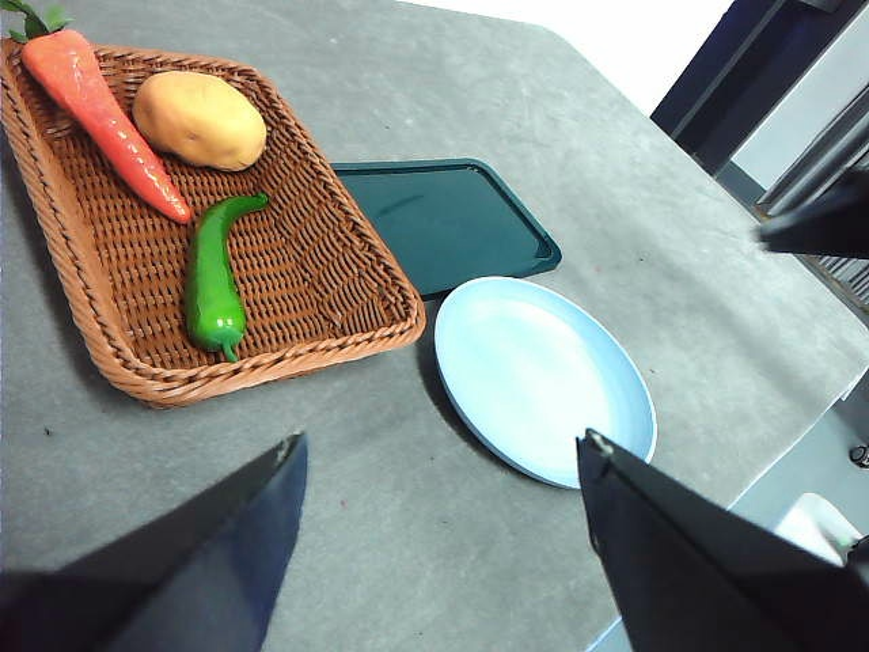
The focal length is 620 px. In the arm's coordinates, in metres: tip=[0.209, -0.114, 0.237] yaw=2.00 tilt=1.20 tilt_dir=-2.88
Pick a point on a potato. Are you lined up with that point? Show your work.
Potato: at (200, 120)
Spot straight below the gripper: below the picture
Gap right in the picture ≈ -0.123 m
Gap up in the picture ≈ 0.343 m
Picture right, in the arm's axes = (cos(yaw), sin(yaw)) = (cos(2.00), sin(2.00)) = (-0.416, 0.909)
Picture up, in the arm's axes = (-sin(yaw), cos(yaw)) = (-0.909, -0.416)
Move = gap right · picture right + gap up · picture up = -0.123 · (-0.416, 0.909) + 0.343 · (-0.909, -0.416) = (-0.261, -0.254) m
Goal = tip + move = (0.209, -0.114) + (-0.261, -0.254) = (-0.052, -0.368) m
Distance to move = √((-0.261)² + (-0.254)²) = 0.364 m
Lined up (within 0.02 m)? 0.364 ≥ 0.02, so no
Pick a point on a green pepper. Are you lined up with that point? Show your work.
Green pepper: at (213, 279)
Spot straight below the gripper: below the picture
Gap right in the picture ≈ -0.077 m
Gap up in the picture ≈ 0.220 m
Picture right, in the arm's axes = (cos(yaw), sin(yaw)) = (cos(2.00), sin(2.00)) = (-0.416, 0.909)
Picture up, in the arm's axes = (-sin(yaw), cos(yaw)) = (-0.909, -0.416)
Move = gap right · picture right + gap up · picture up = -0.077 · (-0.416, 0.909) + 0.220 · (-0.909, -0.416) = (-0.168, -0.162) m
Goal = tip + move = (0.209, -0.114) + (-0.168, -0.162) = (0.041, -0.276) m
Distance to move = √((-0.168)² + (-0.162)²) = 0.233 m
Lined up (within 0.02 m)? 0.233 ≥ 0.02, so no
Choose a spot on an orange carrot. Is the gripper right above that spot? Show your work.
Orange carrot: at (109, 116)
Spot straight below the gripper: below the picture
Gap right in the picture ≈ -0.170 m
Gap up in the picture ≈ 0.310 m
Picture right, in the arm's axes = (cos(yaw), sin(yaw)) = (cos(2.00), sin(2.00)) = (-0.416, 0.909)
Picture up, in the arm's axes = (-sin(yaw), cos(yaw)) = (-0.909, -0.416)
Move = gap right · picture right + gap up · picture up = -0.170 · (-0.416, 0.909) + 0.310 · (-0.909, -0.416) = (-0.211, -0.283) m
Goal = tip + move = (0.209, -0.114) + (-0.211, -0.283) = (-0.002, -0.397) m
Distance to move = √((-0.211)² + (-0.283)²) = 0.353 m
Lined up (within 0.02 m)? 0.353 ≥ 0.02, so no
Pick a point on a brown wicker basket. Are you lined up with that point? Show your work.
Brown wicker basket: at (82, 292)
Spot straight below the gripper: below the picture
Gap right in the picture ≈ -0.128 m
Gap up in the picture ≈ 0.161 m
Picture right, in the arm's axes = (cos(yaw), sin(yaw)) = (cos(2.00), sin(2.00)) = (-0.416, 0.909)
Picture up, in the arm's axes = (-sin(yaw), cos(yaw)) = (-0.909, -0.416)
Move = gap right · picture right + gap up · picture up = -0.128 · (-0.416, 0.909) + 0.161 · (-0.909, -0.416) = (-0.093, -0.183) m
Goal = tip + move = (0.209, -0.114) + (-0.093, -0.183) = (0.116, -0.297) m
Distance to move = √((-0.093)² + (-0.183)²) = 0.205 m
Lined up (within 0.02 m)? 0.205 ≥ 0.02, so no
